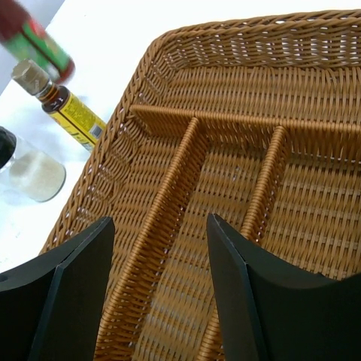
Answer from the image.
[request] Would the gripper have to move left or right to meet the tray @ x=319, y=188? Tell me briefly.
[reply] In this image, the tray @ x=319, y=188 sits on the gripper's right.
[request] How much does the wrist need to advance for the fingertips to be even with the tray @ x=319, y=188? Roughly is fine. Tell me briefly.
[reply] The tray @ x=319, y=188 lies ahead of the gripper tips, along the gripper axis, by 0.09 meters.
